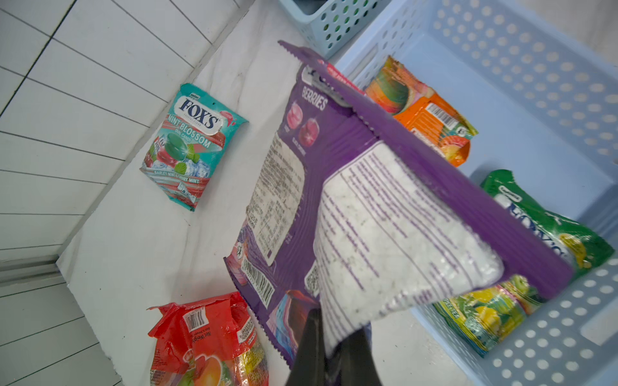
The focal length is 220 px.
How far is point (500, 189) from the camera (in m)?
0.231
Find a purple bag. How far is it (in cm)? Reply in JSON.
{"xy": [361, 201], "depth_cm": 6.9}
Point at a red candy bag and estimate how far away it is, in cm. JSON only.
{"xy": [209, 351], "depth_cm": 26.7}
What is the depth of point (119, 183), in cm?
38.1
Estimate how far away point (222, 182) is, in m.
0.336
